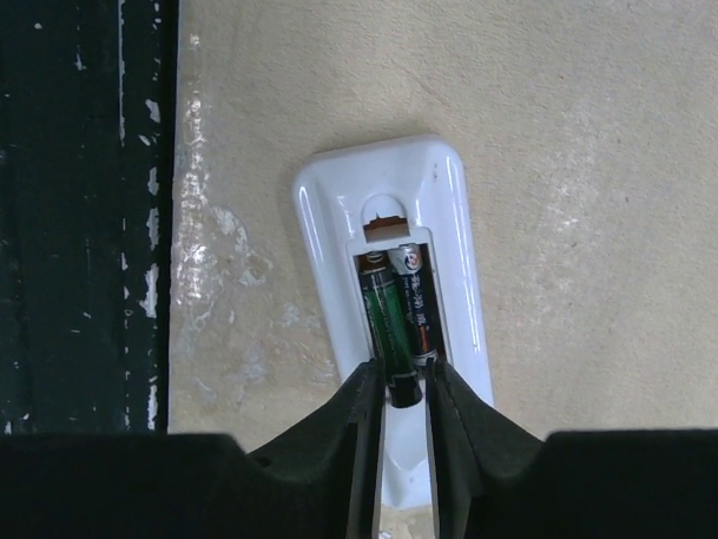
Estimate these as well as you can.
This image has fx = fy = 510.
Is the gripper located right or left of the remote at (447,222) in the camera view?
left
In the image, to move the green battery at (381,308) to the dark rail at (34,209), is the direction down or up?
up
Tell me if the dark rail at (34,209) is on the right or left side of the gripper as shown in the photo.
left
